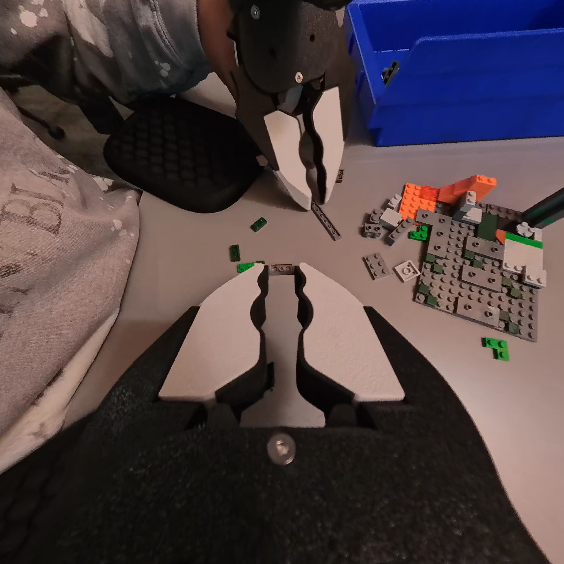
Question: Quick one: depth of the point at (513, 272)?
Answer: 21.1 centimeters

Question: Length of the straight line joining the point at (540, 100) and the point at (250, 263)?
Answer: 32.4 centimeters

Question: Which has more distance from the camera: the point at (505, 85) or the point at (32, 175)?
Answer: the point at (505, 85)

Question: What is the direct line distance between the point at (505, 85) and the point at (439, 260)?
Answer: 16.9 centimeters

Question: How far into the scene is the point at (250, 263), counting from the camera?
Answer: 22.2 centimeters

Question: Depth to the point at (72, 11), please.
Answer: 22.7 centimeters

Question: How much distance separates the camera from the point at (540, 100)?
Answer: 23.0 centimeters

